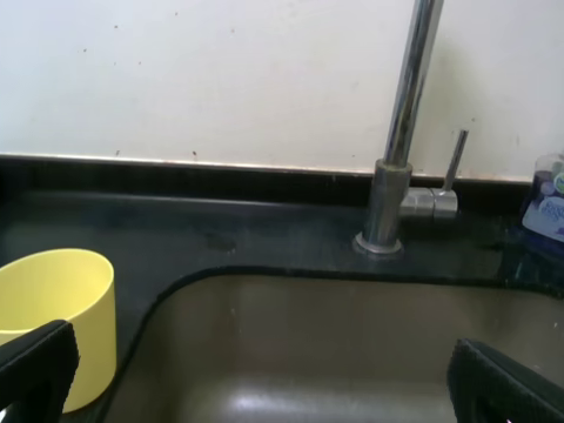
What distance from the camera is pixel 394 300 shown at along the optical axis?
1.200 ft

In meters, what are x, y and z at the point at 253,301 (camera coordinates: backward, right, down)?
(-0.355, -0.027, 0.084)

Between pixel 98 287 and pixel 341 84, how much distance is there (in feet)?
1.107

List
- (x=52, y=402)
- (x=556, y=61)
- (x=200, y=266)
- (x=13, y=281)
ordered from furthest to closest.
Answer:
1. (x=556, y=61)
2. (x=200, y=266)
3. (x=13, y=281)
4. (x=52, y=402)

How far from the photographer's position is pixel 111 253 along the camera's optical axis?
370mm

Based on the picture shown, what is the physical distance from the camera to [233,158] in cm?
48.1

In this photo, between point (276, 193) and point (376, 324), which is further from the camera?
point (276, 193)

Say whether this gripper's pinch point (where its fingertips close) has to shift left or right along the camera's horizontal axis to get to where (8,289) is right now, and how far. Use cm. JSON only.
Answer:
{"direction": "left", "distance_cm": 16.1}

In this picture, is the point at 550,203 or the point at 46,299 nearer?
the point at 46,299

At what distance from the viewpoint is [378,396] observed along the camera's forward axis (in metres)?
0.355

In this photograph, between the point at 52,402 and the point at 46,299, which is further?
the point at 46,299

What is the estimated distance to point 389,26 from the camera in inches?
16.54

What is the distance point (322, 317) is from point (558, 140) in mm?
366

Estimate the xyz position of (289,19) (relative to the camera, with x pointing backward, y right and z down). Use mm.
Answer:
(-416, 8, -207)

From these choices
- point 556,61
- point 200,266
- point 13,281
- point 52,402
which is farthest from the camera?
point 556,61

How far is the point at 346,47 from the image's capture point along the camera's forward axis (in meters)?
0.429

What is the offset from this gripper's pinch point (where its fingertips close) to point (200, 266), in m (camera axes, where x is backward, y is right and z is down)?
(-0.262, -0.073, 0.021)

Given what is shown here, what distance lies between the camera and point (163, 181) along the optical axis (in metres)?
0.475

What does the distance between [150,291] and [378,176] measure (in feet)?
0.775

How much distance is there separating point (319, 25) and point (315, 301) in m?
0.292

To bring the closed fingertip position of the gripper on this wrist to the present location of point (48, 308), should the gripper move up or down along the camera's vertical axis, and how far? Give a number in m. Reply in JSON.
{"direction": "down", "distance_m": 0.034}

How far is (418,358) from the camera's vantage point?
1.270 feet

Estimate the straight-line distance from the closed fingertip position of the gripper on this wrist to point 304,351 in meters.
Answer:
0.300

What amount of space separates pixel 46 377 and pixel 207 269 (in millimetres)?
273

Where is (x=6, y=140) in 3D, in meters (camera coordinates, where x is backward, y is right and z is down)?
(-0.466, -0.348, -0.090)

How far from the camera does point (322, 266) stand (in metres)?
0.368

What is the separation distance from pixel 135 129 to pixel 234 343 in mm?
284
